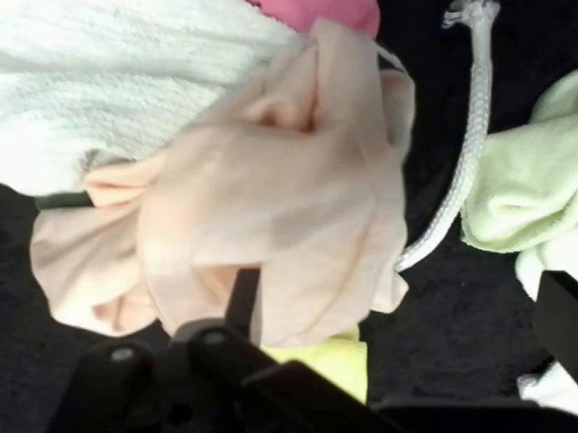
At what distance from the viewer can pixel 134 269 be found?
0.24 meters

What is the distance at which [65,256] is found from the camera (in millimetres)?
267

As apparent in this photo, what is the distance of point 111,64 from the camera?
10.05 inches

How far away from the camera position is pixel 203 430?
11.5cm

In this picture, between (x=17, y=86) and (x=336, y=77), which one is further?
(x=17, y=86)

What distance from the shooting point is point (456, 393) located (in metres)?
0.46

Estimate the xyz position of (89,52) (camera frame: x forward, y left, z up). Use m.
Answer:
(0.257, 0.099, 0.081)

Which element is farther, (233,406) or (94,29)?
(94,29)

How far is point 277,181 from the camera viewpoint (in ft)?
0.69

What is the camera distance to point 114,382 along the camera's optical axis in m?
0.10

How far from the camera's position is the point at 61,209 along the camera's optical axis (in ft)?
0.92

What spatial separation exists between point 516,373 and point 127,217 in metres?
0.37

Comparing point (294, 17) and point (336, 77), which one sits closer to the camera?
point (336, 77)

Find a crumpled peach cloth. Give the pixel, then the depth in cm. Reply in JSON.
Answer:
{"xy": [273, 206], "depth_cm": 21.1}

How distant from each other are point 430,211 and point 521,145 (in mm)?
84

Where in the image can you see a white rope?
(472,109)

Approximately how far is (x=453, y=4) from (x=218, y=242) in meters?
0.21

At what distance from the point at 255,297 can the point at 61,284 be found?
169 mm

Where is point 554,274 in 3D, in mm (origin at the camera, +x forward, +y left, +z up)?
(149, -78, -17)
